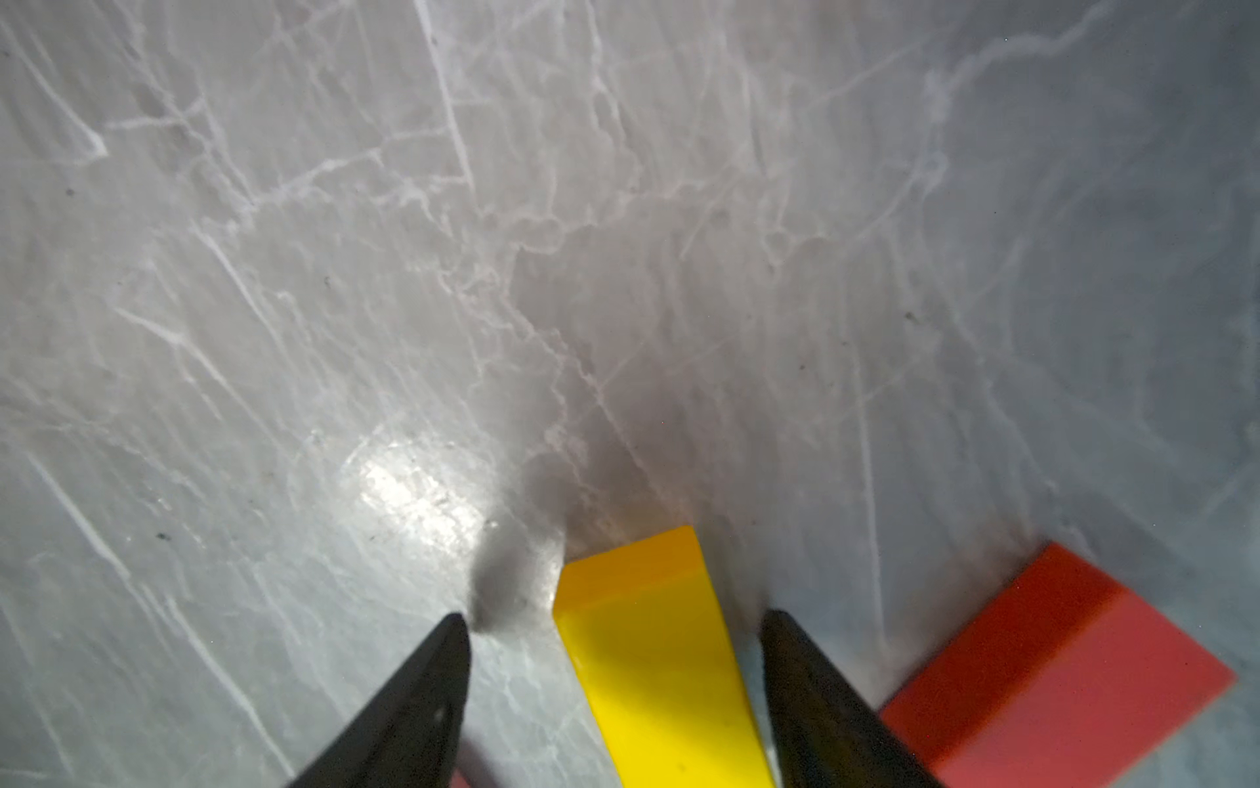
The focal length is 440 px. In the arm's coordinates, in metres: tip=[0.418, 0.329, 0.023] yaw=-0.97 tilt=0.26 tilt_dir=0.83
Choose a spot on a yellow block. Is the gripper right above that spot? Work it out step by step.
Yellow block: pixel (655, 655)
Going straight down, the gripper lands at: (611, 635)
Offset right in the image ≈ 0.008 m
Offset up in the image ≈ 0.005 m (as if seen from straight overhead; perspective puts the point's pixel below the landing spot)
Image right, in the arm's axes = (cos(yaw), sin(yaw)) = (cos(-0.97), sin(-0.97)) = (0.565, -0.825)
Image up, in the arm's axes = (-sin(yaw), cos(yaw)) = (0.825, 0.565)
Move = offset right × image right + offset up × image up = 0.008 × (0.565, -0.825) + 0.005 × (0.825, 0.565) = (0.009, -0.004) m
New position = tip + move = (0.418, 0.329) + (0.009, -0.004) = (0.427, 0.325) m
Distance to move = √(0.009² + (-0.004)²) = 0.010 m
Lined up (within 0.02 m)? 0.010 < 0.02, so yes
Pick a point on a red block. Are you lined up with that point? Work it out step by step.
Red block: pixel (1050, 668)
Going straight down, the gripper lands at: (611, 635)
Offset right in the image ≈ 0.080 m
Offset up in the image ≈ 0.005 m (as if seen from straight overhead; perspective puts the point's pixel below the landing spot)
Image right, in the arm's axes = (cos(yaw), sin(yaw)) = (cos(-0.97), sin(-0.97)) = (0.565, -0.825)
Image up, in the arm's axes = (-sin(yaw), cos(yaw)) = (0.825, 0.565)
Move = offset right × image right + offset up × image up = 0.080 × (0.565, -0.825) + 0.005 × (0.825, 0.565) = (0.049, -0.063) m
New position = tip + move = (0.418, 0.329) + (0.049, -0.063) = (0.467, 0.266) m
Distance to move = √(0.049² + (-0.063)²) = 0.080 m
Lined up (within 0.02 m)? 0.080 ≥ 0.02, so no
